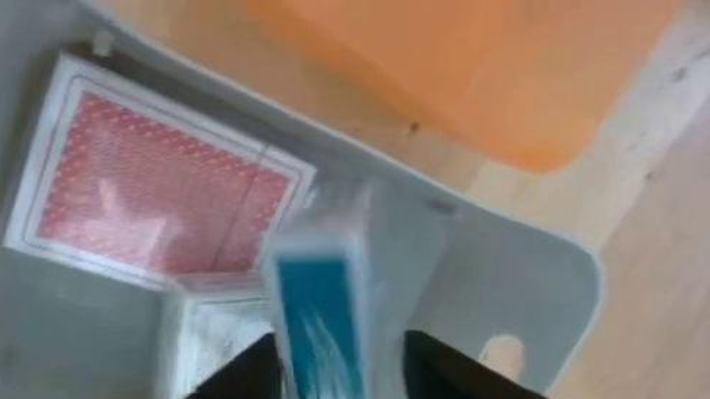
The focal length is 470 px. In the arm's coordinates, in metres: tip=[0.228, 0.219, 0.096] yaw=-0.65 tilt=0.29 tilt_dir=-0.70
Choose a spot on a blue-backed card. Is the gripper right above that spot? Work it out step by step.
Blue-backed card: pixel (330, 382)
Where the gripper would land: (340, 346)
Offset right in the image ≈ -0.007 m
Offset up in the image ≈ 0.001 m
Image right, in the arm's axes = (cos(yaw), sin(yaw)) = (cos(-0.65), sin(-0.65)) = (0.796, -0.605)
Image up, in the arm's axes = (-sin(yaw), cos(yaw)) = (0.605, 0.796)
Move = offset right × image right + offset up × image up = -0.007 × (0.796, -0.605) + 0.001 × (0.605, 0.796) = (-0.005, 0.005) m
Goal = tip + move = (0.228, 0.219) + (-0.005, 0.005) = (0.223, 0.224) m
Distance to move = √((-0.005)² + 0.005²) = 0.007 m
Lined up (within 0.02 m)? 0.007 < 0.02, so yes
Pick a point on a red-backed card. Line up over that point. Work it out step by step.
Red-backed card: pixel (156, 190)
Where the gripper would land: (340, 346)
Offset right in the image ≈ -0.038 m
Offset up in the image ≈ 0.025 m
Image right, in the arm's axes = (cos(yaw), sin(yaw)) = (cos(-0.65), sin(-0.65)) = (0.796, -0.605)
Image up, in the arm's axes = (-sin(yaw), cos(yaw)) = (0.605, 0.796)
Move = offset right × image right + offset up × image up = -0.038 × (0.796, -0.605) + 0.025 × (0.605, 0.796) = (-0.015, 0.043) m
Goal = tip + move = (0.228, 0.219) + (-0.015, 0.043) = (0.213, 0.262) m
Distance to move = √((-0.015)² + 0.043²) = 0.046 m
Lined up before the move (within 0.02 m)? 0.046 ≥ 0.02, so no
